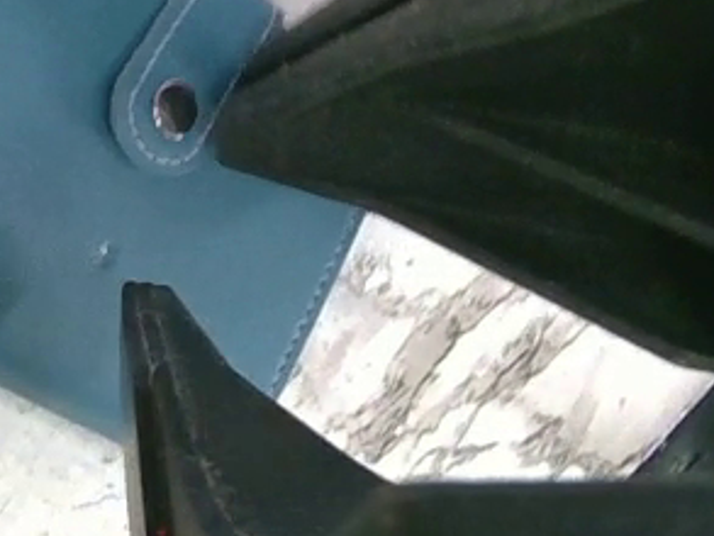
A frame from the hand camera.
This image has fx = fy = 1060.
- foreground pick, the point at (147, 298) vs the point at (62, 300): the point at (147, 298)
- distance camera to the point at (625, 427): 0.325 m
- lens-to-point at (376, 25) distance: 0.147 m
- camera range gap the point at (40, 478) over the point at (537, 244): 0.029 m
